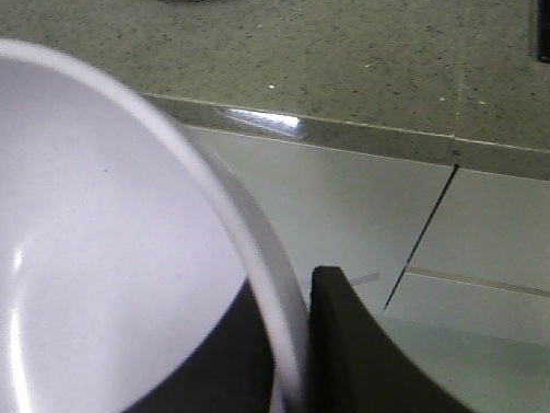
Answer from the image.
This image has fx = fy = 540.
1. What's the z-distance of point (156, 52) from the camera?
Roughly 0.487 meters.
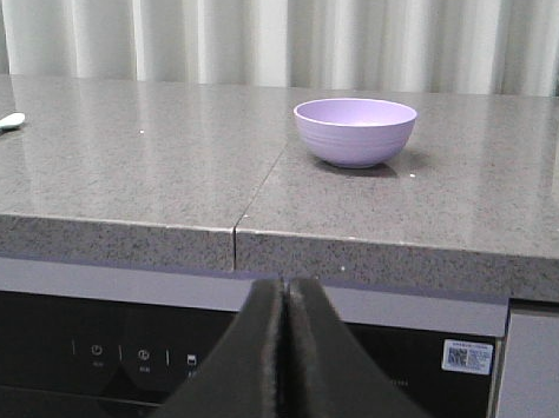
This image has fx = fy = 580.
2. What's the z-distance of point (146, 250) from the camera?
Roughly 0.506 meters.
